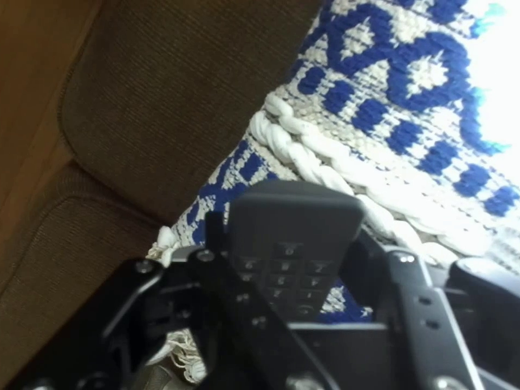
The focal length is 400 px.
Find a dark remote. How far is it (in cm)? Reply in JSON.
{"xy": [296, 220], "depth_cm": 13.3}
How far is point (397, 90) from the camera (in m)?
0.22
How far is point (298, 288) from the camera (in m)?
0.15
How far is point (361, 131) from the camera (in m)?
0.23
